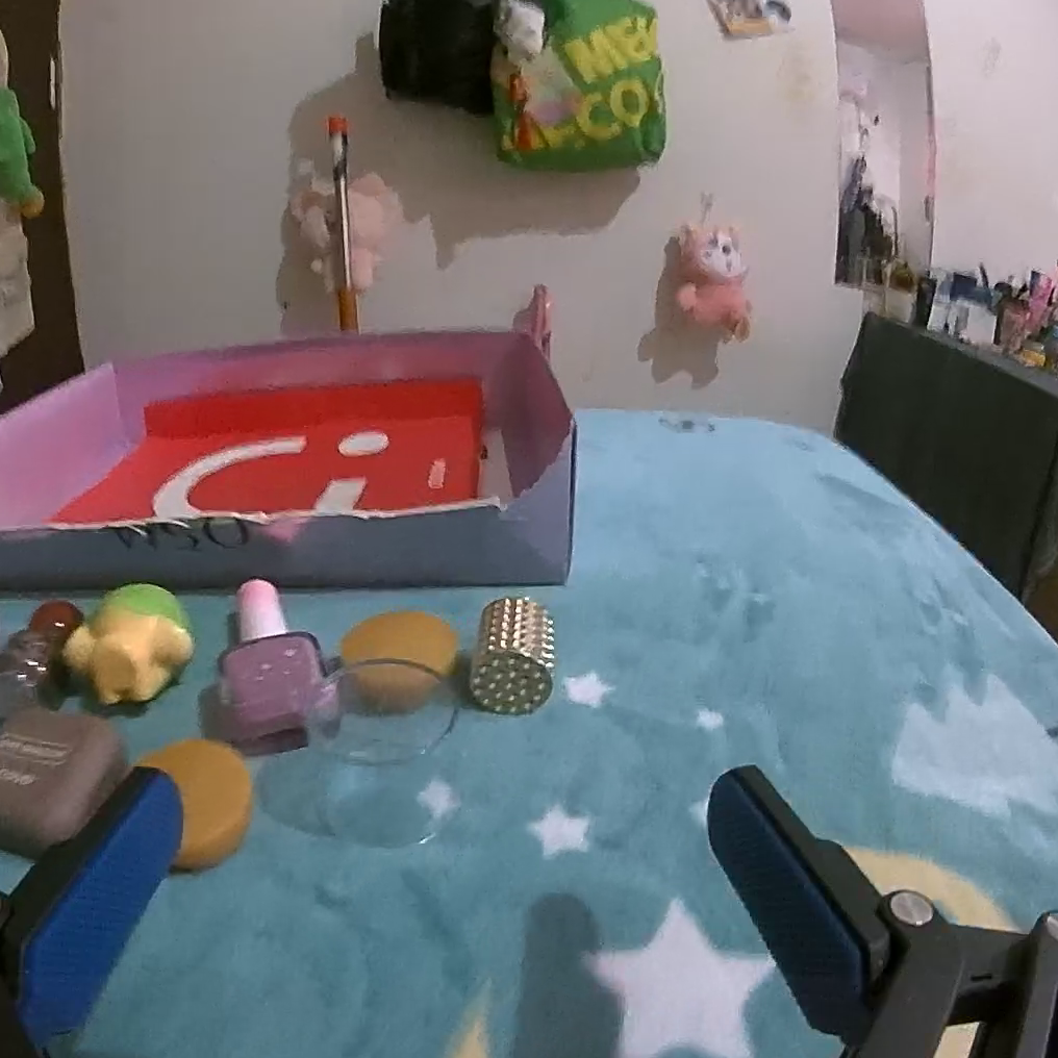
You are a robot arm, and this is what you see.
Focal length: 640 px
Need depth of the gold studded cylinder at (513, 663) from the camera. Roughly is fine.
Approximately 19 cm.
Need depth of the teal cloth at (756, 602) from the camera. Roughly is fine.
Approximately 24 cm.
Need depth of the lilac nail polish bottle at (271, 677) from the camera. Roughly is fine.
Approximately 19 cm.
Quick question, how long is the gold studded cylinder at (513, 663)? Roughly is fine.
Approximately 4 cm.
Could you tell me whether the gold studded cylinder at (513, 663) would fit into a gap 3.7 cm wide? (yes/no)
Yes.
